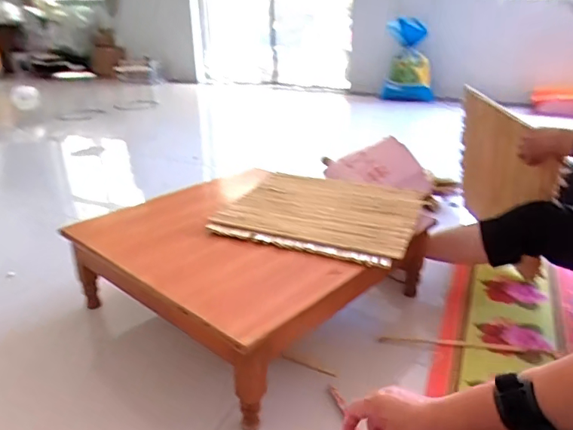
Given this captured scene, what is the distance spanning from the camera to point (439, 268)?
4.235 feet

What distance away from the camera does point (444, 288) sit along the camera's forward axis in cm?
134.4

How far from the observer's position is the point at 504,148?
1.261 metres

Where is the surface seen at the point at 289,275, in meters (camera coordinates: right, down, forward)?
(0.007, 0.126, 0.995)

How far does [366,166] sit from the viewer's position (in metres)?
1.706

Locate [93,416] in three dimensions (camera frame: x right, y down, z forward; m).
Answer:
(-0.479, 0.501, 1.191)

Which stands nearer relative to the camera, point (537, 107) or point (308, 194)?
point (308, 194)

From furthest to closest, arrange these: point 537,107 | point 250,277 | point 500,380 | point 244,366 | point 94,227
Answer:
1. point 537,107
2. point 94,227
3. point 250,277
4. point 244,366
5. point 500,380

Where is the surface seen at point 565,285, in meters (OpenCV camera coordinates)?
(0.723, 0.182, 1.239)

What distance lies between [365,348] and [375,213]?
0.332m

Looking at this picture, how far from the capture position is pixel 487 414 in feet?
1.504

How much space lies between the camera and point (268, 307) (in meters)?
0.893

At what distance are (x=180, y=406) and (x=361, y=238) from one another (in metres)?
0.532

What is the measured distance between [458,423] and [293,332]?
0.423m

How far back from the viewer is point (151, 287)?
3.144 ft

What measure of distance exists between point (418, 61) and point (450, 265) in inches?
66.97

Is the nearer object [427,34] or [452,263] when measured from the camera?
[452,263]

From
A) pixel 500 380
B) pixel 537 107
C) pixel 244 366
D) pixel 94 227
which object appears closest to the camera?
pixel 500 380

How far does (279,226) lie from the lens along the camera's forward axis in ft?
3.679

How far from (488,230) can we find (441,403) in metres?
0.811

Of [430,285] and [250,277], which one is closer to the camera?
[250,277]

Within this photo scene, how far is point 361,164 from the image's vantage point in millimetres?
1707

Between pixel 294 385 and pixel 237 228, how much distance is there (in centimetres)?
37.7
